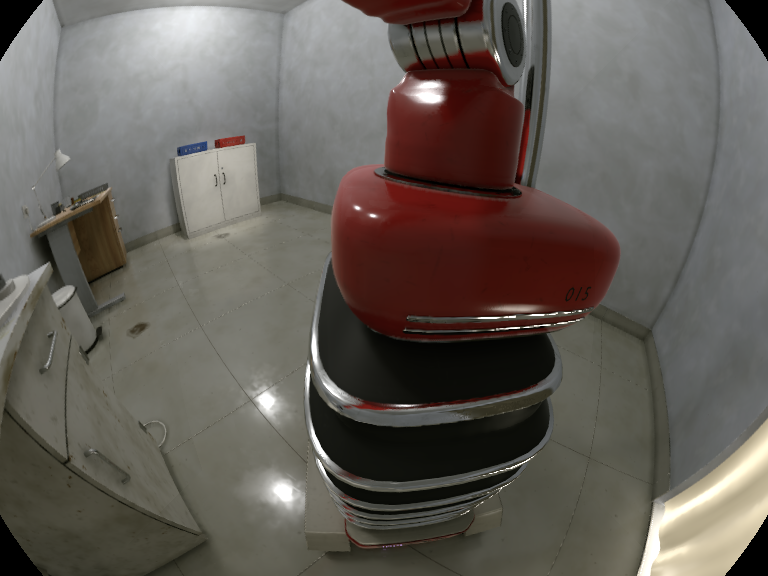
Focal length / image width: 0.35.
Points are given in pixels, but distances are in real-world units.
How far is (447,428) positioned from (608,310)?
6.158ft

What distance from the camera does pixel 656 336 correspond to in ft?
3.549

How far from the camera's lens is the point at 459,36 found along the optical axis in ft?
0.528

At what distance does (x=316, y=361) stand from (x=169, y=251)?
264.9cm

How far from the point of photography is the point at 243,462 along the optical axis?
680 mm

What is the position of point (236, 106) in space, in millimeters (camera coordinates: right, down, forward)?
(-1720, -2117, 2302)

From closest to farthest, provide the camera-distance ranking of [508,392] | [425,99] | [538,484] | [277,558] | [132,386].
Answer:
[425,99], [508,392], [277,558], [538,484], [132,386]

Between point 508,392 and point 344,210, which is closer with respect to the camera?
point 344,210

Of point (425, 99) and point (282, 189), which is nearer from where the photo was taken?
point (425, 99)

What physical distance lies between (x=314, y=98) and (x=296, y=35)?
1.019m

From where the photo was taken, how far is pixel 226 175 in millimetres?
2267

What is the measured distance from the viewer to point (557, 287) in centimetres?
20.1

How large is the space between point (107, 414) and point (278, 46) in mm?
3886

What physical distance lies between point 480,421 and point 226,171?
2.953 m

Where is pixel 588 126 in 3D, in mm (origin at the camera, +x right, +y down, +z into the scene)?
(1219, -963, 1067)

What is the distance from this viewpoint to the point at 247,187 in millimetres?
2520

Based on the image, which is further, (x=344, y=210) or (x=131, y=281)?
(x=131, y=281)

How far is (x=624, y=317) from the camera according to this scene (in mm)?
1317

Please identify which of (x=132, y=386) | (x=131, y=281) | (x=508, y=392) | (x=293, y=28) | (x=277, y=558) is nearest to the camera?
(x=508, y=392)

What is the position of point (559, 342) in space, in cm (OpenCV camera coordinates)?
(98.6, 30.6, 126.8)

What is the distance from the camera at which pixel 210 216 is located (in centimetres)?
231.0

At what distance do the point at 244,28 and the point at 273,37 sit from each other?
0.423 m

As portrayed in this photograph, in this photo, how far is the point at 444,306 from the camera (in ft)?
0.654
